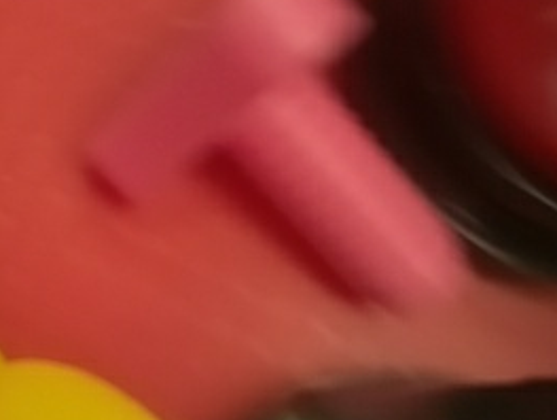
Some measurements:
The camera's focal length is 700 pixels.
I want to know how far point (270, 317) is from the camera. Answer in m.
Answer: About 0.12 m
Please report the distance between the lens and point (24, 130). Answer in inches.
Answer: About 5 in
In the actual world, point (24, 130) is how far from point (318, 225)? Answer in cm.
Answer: About 5 cm
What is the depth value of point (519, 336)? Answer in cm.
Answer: About 13 cm
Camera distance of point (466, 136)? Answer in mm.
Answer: About 112 mm
